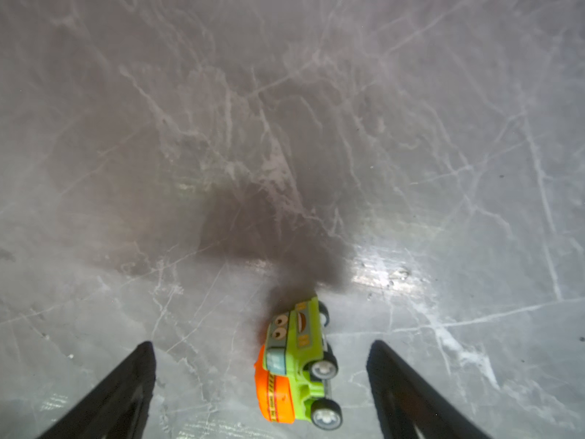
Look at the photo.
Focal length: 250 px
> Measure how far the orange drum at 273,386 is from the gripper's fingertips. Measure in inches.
0.9 inches
